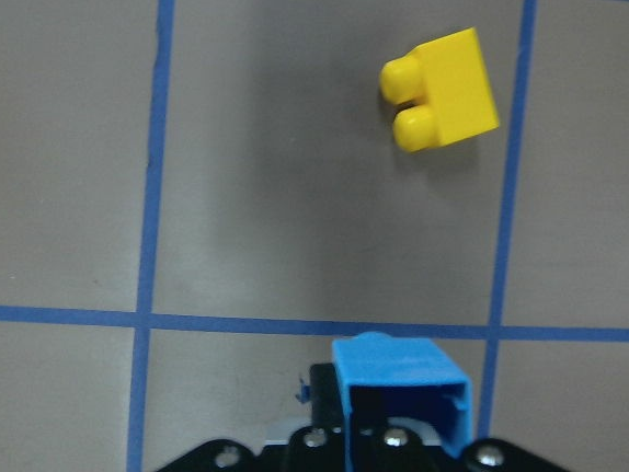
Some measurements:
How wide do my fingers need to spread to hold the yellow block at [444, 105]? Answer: ~2.4 in
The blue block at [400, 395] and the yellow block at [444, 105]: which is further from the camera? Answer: The yellow block
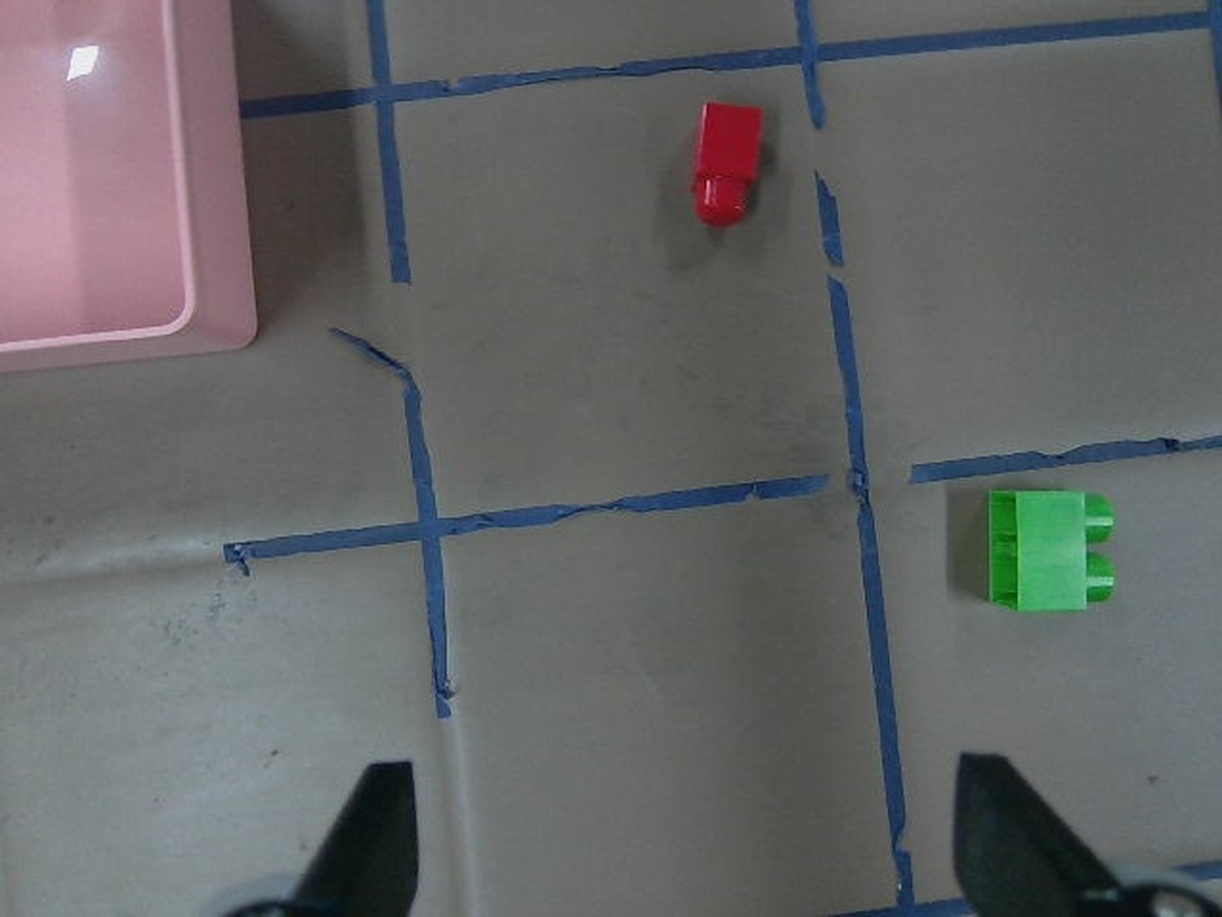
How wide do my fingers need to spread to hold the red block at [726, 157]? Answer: ~1.3 in
